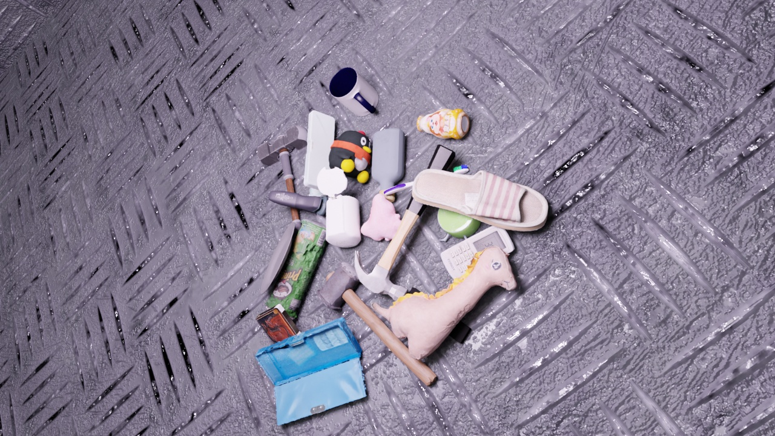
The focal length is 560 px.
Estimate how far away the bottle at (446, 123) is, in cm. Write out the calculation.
Edge pixels: (416, 123), (469, 123)
Physical size across the view ≈ 11.4 cm
Size in the image = 469 − 416 = 53 px
Depth = focal length × physical size / size in the image = 560 × 11.4 / 53 = 120.5 cm
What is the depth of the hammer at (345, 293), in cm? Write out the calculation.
Edge pixels: (337, 268), (428, 386)
Physical size across the view ≈ 30.2 cm
Size in the image = √((428 − 337)² + (386 − 268)²) = 149 px
Depth = focal length × physical size / size in the image = 560 × 30.2 / 149 = 113.5 cm
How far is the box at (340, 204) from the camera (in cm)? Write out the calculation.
Edge pixels: (333, 167), (346, 247)
Physical size across the view ≈ 17.8 cm
Size in the image = √((346 − 333)² + (247 − 167)²) = 81 px
Depth = focal length × physical size / size in the image = 560 × 17.8 / 81 = 123.1 cm
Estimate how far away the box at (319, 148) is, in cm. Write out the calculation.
Edge pixels: (322, 112), (316, 196)
Physical size across the view ≈ 20.2 cm
Size in the image = √((322 − 316)² + (196 − 112)²) = 84 px
Depth = focal length × physical size / size in the image = 560 × 20.2 / 84 = 134.7 cm
